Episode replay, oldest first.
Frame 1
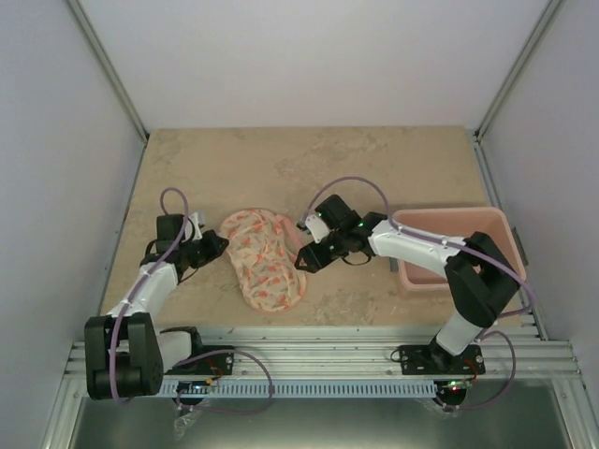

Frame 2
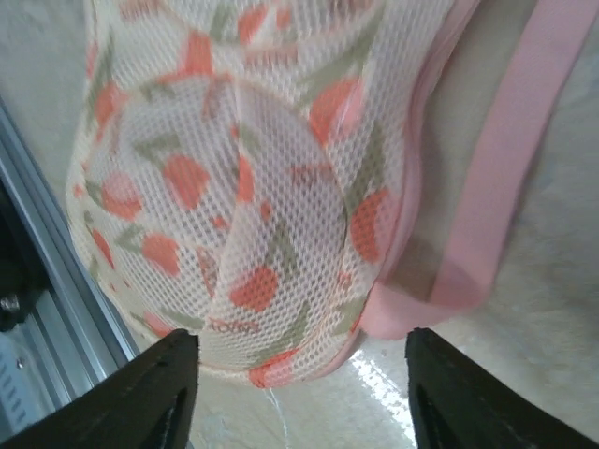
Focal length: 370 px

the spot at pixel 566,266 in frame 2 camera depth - 13.1 cm.
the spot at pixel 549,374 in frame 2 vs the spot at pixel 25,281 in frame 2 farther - The spot at pixel 25,281 in frame 2.
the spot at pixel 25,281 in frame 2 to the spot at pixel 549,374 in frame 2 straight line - 34.0 cm.
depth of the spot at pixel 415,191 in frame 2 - 13.5 cm.
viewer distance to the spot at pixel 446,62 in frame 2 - 15.1 cm.
